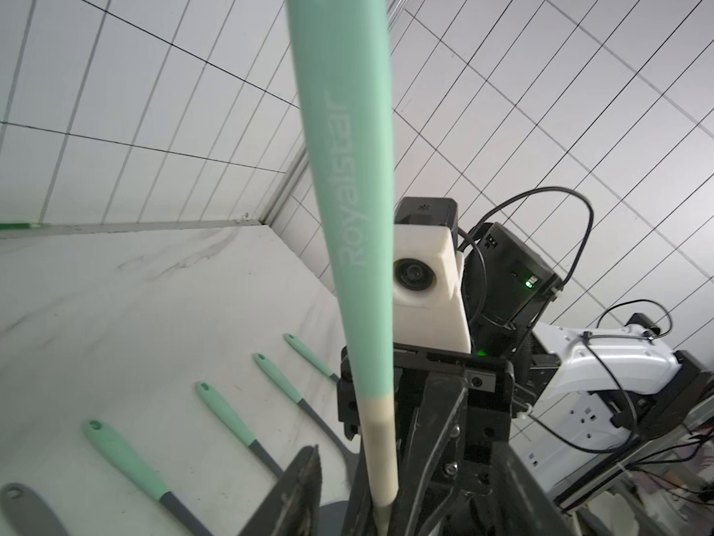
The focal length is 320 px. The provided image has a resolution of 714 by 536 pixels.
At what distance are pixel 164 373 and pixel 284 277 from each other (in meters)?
0.349

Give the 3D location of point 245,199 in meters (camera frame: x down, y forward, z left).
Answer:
(-0.154, 0.828, 0.258)

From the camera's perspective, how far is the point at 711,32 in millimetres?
488

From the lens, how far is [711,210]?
0.519 metres

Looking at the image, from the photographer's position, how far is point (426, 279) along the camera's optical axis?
0.146 m

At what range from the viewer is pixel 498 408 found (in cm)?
17.3

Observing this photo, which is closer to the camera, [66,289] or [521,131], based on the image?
[66,289]

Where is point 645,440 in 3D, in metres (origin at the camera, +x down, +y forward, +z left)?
(0.193, 0.338, -0.343)

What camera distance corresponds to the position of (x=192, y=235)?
27.56 inches

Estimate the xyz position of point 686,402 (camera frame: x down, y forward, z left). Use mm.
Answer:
(140, 308, -364)

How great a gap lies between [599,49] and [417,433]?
0.763 meters

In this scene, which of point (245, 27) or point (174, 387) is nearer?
point (174, 387)

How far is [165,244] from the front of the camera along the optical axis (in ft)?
2.096

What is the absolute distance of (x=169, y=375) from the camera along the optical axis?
0.467 m

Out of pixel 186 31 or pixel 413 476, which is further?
pixel 186 31

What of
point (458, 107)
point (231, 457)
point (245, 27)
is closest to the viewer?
point (231, 457)

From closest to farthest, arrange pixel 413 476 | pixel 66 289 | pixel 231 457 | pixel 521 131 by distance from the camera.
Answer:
pixel 413 476, pixel 231 457, pixel 66 289, pixel 521 131

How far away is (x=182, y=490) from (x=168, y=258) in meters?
0.364

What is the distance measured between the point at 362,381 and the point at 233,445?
444mm

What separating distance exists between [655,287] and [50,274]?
3.256 ft

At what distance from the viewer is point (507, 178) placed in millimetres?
667

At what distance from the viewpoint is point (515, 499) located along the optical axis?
0.069m

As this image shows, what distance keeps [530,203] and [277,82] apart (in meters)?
0.561
